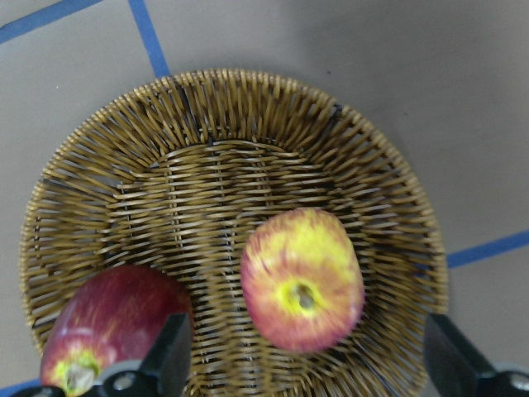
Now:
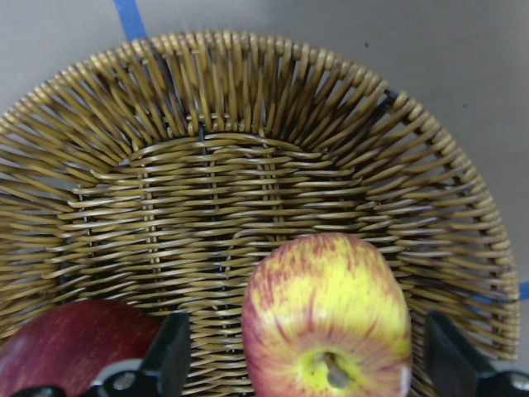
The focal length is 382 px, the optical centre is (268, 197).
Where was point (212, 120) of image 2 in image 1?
[217, 131]
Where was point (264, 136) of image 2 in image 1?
[256, 141]
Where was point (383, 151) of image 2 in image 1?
[341, 148]
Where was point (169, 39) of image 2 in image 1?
[185, 75]
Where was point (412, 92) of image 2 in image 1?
[366, 104]
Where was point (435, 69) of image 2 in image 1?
[381, 88]
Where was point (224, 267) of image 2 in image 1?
[230, 241]
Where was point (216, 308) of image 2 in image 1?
[224, 274]
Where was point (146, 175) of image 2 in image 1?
[170, 173]
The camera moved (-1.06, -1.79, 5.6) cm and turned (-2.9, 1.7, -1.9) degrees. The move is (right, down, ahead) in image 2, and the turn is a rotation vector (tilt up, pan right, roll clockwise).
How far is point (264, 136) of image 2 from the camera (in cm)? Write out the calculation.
In image 1: (256, 141)
Lens distortion: small
Corrected for the turn = (256, 141) rotated by (2.9, -1.7, 1.9) degrees = (247, 120)
Disparity in x = 247 − 264 = -17 px
Pixels from centre = 247 − 268 = -21 px
Depth = (focal length × move right − pixels from centre × move ahead) / disparity = (382 × (-1.06) − (-21) × 5.6) / (-17) = (-404.92 − (-117.6)) / (-17) = -287.32 / (-17) = 16.9 cm
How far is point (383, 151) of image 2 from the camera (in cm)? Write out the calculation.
In image 1: (341, 148)
Lens distortion: small
Corrected for the turn = (341, 148) rotated by (2.9, -1.7, 1.9) degrees = (332, 131)
Disparity in x = 332 − 383 = -51 px
Pixels from centre = 332 − 268 = 64 px
Depth = (focal length × move right − pixels from centre × move ahead) / disparity = (382 × (-1.06) − 64 × 5.6) / (-51) = (-404.92 − 358.4) / (-51) = -763.32 / (-51) = 15.0 cm
